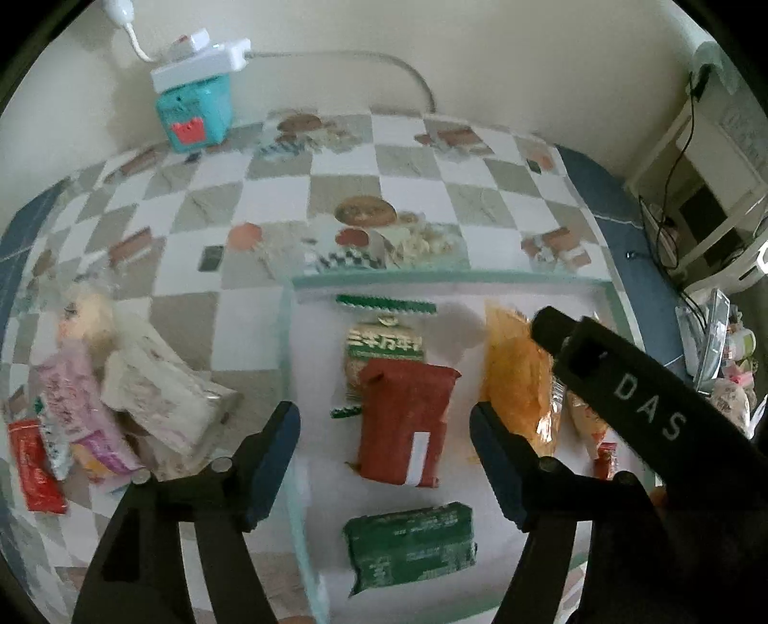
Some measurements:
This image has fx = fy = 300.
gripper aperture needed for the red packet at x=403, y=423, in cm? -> about 4.4cm
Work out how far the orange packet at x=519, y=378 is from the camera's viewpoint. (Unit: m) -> about 0.160m
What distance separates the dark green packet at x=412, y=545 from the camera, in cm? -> about 12.9cm
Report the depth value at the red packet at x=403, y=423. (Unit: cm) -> about 13.9cm
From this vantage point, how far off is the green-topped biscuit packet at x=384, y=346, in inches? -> about 6.8in
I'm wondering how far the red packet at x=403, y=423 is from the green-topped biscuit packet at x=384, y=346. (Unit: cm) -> about 5.0cm
